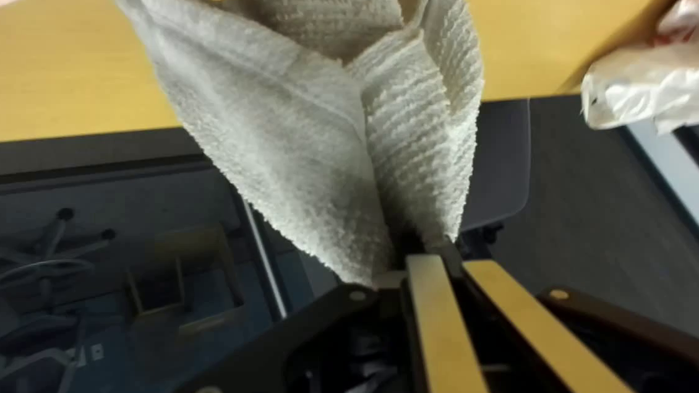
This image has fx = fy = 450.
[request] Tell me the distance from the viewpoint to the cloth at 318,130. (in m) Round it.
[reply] 0.14 m
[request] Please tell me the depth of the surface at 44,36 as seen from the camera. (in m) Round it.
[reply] 0.37 m
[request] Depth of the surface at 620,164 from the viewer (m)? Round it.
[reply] 1.58 m
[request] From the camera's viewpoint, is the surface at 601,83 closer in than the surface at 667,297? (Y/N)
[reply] Y
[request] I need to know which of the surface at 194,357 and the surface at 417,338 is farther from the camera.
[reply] The surface at 194,357
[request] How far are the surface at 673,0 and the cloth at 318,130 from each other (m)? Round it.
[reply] 0.82 m
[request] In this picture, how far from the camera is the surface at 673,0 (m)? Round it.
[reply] 0.71 m
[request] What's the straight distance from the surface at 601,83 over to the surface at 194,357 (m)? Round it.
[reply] 2.83 m
